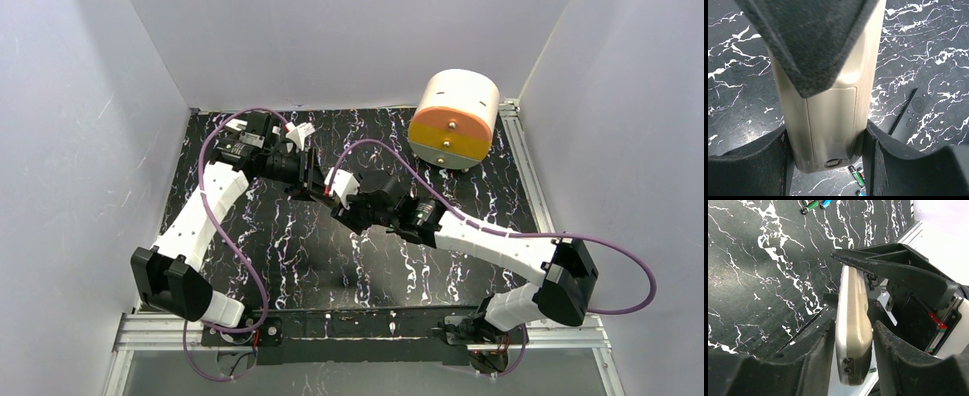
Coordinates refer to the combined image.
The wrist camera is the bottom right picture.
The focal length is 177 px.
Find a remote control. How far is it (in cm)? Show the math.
Position in the image: (851, 306)
Opposite edges: (835, 324), (871, 325)
Apparent span = sqrt((871 - 835)^2 + (325 - 324)^2) = 36 px
Actual span: about 2.4 cm
Distance = focal length * actual span / apparent span = 177 * 2.4 / 36 = 11.8 cm
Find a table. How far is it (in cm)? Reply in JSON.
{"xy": [735, 290], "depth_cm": 29.0}
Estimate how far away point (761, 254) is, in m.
0.304
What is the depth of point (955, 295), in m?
0.138
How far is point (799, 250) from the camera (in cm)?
35.7
